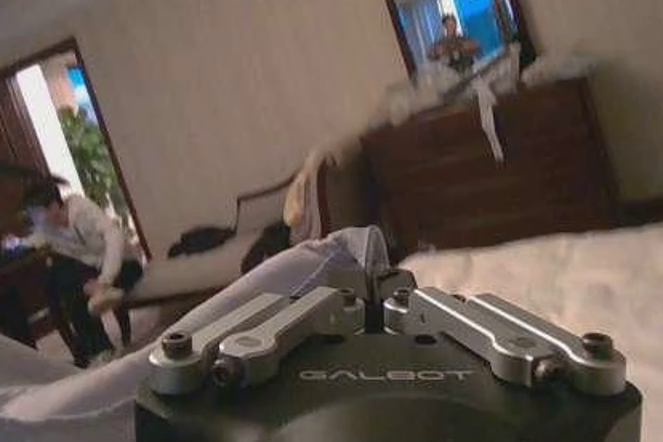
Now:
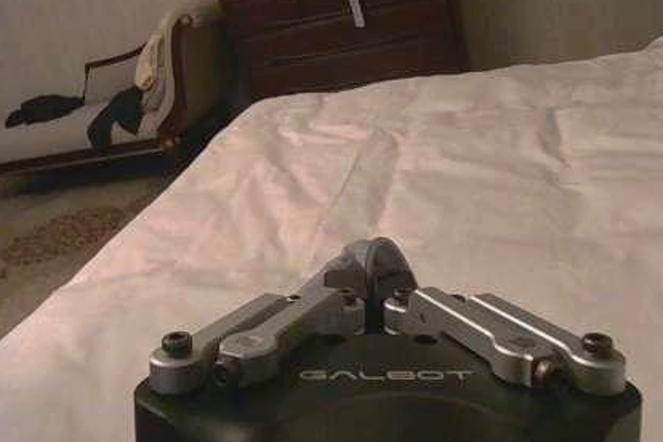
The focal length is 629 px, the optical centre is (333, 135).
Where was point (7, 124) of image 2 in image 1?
[169, 254]
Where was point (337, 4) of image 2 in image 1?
[475, 138]
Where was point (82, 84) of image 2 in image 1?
[234, 216]
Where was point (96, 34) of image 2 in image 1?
[247, 169]
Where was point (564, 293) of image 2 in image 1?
out of view
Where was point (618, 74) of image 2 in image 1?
out of view
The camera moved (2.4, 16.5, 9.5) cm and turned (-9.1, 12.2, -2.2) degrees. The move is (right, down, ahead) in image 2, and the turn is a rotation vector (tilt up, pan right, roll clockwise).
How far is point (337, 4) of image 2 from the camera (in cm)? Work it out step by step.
Same point in image 1: (475, 138)
Lens distortion: small
Without the rotation = (475, 138) rotated by (9.1, -12.2, 2.2) degrees = (341, 41)
Parallax in y = 41 - 4 = 37 px
Pixels from centre = 41 - 135 = -94 px
Depth = (focal length * move down - pixels from centre * move ahead) / parallax = (629 * 16.5 - (-94) * 9.5) / 37 = (10378.5 - (-893)) / 37 = 11271.5 / 37 = 304.6 cm
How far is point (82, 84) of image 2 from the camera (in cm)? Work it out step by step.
Same point in image 1: (234, 216)
Lens distortion: small
Without the rotation = (234, 216) rotated by (9.1, -12.2, 2.2) degrees = (90, 110)
Parallax in y = 110 - 84 = 26 px
Pixels from centre = 110 - 135 = -25 px
Depth = (focal length * move down - pixels from centre * move ahead) / parallax = (629 * 16.5 - (-25) * 9.5) / 26 = (10378.5 - (-237.5)) / 26 = 10616 / 26 = 408.3 cm
